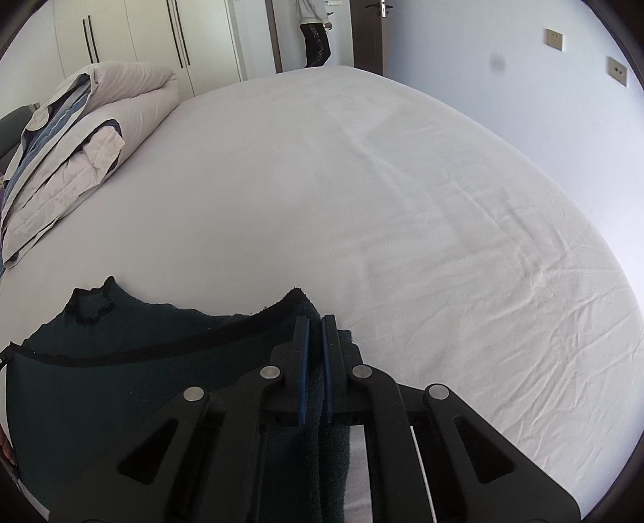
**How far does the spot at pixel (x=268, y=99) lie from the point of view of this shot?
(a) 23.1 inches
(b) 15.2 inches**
a

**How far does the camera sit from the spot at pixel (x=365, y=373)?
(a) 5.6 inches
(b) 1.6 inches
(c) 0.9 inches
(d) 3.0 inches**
d

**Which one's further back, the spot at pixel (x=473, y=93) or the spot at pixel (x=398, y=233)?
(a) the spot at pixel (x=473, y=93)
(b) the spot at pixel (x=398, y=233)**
a

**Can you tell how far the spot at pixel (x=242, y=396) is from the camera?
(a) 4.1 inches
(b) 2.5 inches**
b

